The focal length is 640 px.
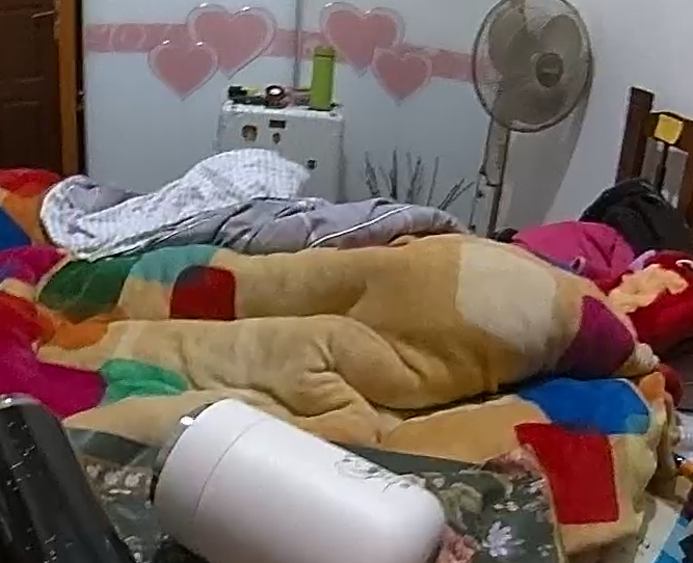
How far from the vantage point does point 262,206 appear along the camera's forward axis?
0.857 meters

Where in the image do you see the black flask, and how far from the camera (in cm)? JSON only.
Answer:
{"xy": [76, 557], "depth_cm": 23.3}

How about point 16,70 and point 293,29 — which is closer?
point 293,29

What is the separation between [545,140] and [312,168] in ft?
2.686

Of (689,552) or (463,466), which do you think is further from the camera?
(689,552)

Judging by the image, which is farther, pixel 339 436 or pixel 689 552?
pixel 689 552

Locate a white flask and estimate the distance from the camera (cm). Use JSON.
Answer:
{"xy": [295, 514], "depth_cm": 26.6}

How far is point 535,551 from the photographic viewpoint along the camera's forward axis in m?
0.413

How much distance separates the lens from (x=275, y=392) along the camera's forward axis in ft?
2.052

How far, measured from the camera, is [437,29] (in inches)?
82.66

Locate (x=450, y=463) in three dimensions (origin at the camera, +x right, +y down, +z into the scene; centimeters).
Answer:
(8.5, 13.7, 48.7)

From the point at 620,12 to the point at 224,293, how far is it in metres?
1.508

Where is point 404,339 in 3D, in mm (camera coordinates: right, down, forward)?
(62, 59, 677)

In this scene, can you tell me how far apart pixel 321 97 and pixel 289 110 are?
107mm

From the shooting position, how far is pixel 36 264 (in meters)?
0.782

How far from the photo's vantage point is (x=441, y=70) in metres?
2.151

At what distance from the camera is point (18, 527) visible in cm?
24.7

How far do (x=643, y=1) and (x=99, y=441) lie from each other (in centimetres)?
170.5

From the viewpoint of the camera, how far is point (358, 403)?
60.3cm
